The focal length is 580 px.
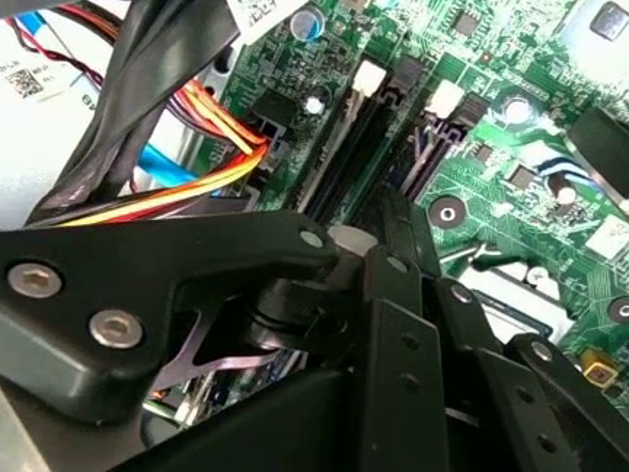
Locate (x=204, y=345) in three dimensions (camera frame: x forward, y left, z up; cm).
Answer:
(10.8, 2.0, -2.1)

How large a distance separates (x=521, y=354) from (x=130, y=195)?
0.100 metres

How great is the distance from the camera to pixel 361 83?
0.500ft

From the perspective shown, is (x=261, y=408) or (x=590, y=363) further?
(x=590, y=363)

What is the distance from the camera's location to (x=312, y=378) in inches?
3.44

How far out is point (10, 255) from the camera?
0.257 ft

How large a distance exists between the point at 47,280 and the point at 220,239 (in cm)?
3.3

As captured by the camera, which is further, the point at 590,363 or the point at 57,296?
the point at 590,363

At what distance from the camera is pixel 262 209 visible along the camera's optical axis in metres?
0.196

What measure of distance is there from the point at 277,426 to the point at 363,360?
0.018m

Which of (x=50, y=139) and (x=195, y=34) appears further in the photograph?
(x=50, y=139)

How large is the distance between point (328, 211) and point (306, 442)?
118mm

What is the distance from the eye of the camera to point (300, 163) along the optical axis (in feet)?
0.608

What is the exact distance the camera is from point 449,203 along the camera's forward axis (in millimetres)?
186

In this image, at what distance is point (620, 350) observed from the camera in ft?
0.673

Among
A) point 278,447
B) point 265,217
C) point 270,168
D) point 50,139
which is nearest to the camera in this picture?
point 278,447

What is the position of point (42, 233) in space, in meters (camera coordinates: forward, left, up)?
(0.085, 0.039, 0.000)

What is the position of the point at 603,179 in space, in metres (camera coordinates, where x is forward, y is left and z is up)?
(0.118, -0.061, 0.012)

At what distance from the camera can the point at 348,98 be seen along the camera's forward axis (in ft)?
0.529

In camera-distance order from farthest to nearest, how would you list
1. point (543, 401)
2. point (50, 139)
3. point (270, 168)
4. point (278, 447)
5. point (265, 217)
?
point (50, 139) > point (270, 168) > point (265, 217) > point (543, 401) > point (278, 447)

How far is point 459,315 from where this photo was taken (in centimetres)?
12.2

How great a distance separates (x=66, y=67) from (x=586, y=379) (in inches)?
5.30
